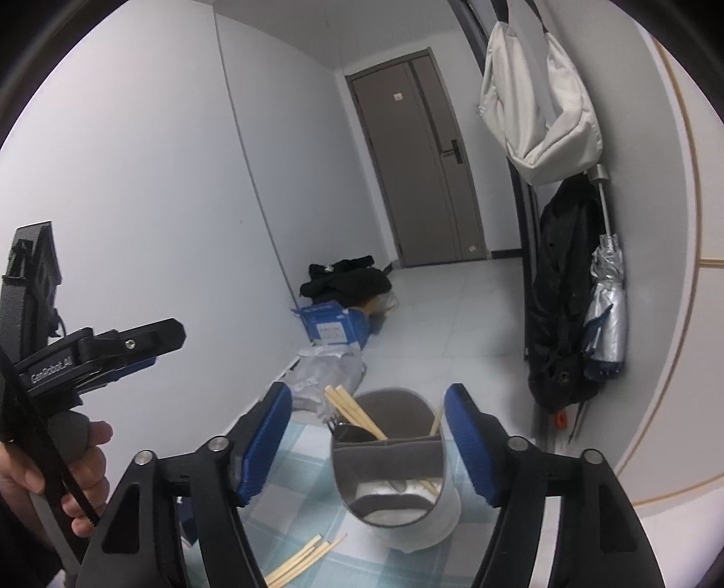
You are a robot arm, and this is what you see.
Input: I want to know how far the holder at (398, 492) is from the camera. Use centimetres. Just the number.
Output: 23.0
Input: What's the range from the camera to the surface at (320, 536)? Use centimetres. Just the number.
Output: 27.8
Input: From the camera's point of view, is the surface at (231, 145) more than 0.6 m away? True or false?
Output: True.
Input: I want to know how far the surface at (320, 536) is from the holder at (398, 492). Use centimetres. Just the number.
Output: 16.1
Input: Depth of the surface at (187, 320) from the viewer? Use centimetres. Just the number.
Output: 92.5
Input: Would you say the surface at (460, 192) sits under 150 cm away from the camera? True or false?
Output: False.
